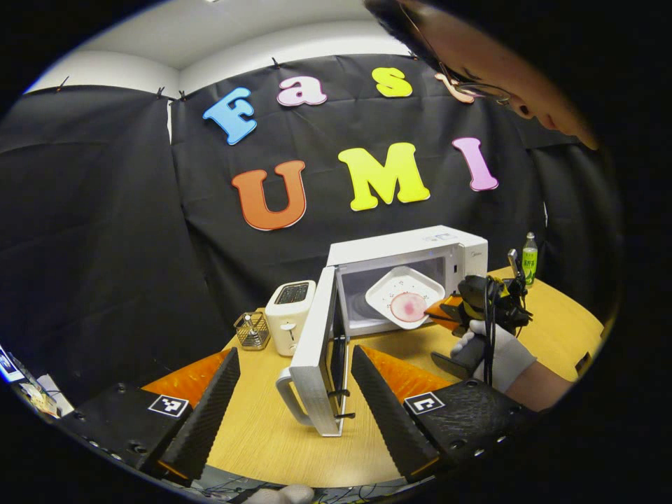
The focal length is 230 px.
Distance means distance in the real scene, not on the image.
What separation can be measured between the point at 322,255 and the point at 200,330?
23.94 inches

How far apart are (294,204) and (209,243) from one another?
14.84 inches

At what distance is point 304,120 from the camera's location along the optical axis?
756 millimetres

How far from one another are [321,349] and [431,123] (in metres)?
1.030

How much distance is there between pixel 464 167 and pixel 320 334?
956mm

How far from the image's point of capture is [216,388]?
0.263ft

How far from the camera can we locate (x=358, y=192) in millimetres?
826

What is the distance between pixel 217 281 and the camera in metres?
0.813

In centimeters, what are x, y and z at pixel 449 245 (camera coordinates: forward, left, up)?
(47.1, -26.5, 1.8)

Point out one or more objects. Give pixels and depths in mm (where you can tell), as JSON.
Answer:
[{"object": "green bottle", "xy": [529, 257]}, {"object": "white microwave door", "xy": [313, 357], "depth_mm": 183}, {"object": "white toaster", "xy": [290, 315], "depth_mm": 458}]

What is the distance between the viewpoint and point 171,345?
0.611 m

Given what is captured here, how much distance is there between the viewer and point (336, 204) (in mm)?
826

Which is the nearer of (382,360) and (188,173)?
(382,360)

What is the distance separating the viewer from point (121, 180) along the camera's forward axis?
47.8cm

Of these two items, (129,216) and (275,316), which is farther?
(129,216)

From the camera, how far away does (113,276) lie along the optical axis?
463 mm

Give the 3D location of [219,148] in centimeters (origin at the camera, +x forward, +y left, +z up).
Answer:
(73.8, 45.9, 49.1)

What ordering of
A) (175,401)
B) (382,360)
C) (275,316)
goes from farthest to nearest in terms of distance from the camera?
(275,316) > (382,360) > (175,401)
